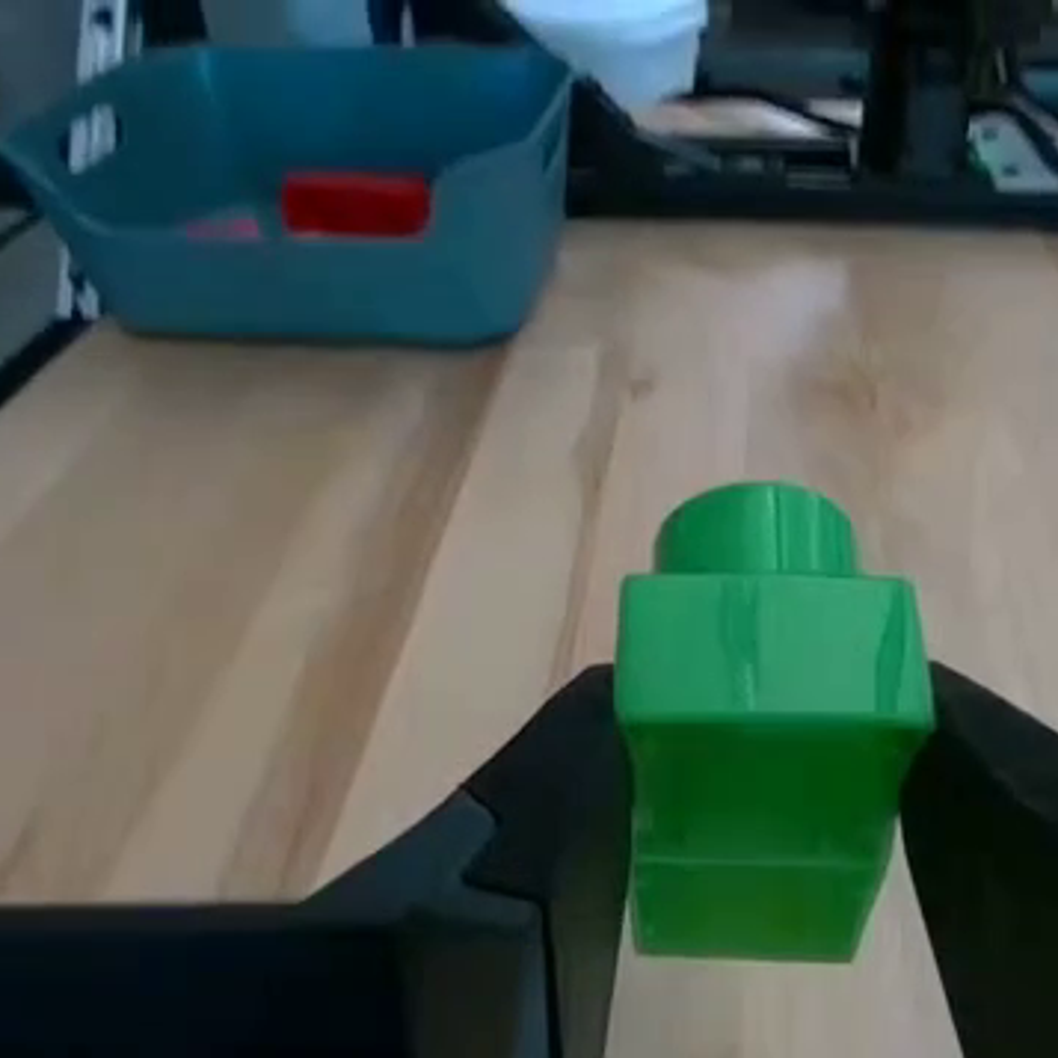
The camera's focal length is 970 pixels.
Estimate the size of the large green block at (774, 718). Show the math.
Physical span ≈ 5.6 cm
Endpoints: (774, 487), (774, 958)
Span in pixels = 958 - 487 = 471 px
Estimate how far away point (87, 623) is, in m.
0.270
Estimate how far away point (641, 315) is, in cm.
40.4
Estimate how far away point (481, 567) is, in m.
0.288
